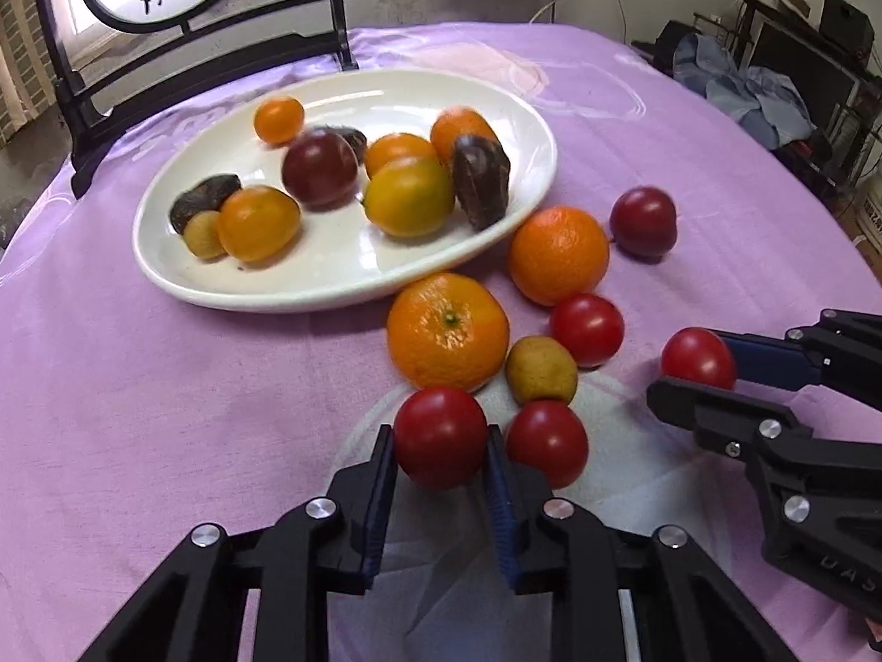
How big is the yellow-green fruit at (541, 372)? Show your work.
Physical size ~ 2.2 cm
Edges: (540, 336), (542, 399)
Size in the image = sqrt((542 - 540)**2 + (399 - 336)**2) = 63 px
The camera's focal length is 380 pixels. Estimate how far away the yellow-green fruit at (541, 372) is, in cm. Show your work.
Depth = focal length * physical size / size in the image = 380 * 2.2 / 63 = 13.3 cm
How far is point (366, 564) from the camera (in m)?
0.067
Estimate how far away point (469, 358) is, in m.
0.124
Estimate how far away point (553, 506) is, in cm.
7.8
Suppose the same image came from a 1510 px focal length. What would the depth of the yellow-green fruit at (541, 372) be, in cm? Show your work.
Depth = focal length * physical size / size in the image = 1510 * 2.2 / 63 = 52.7 cm
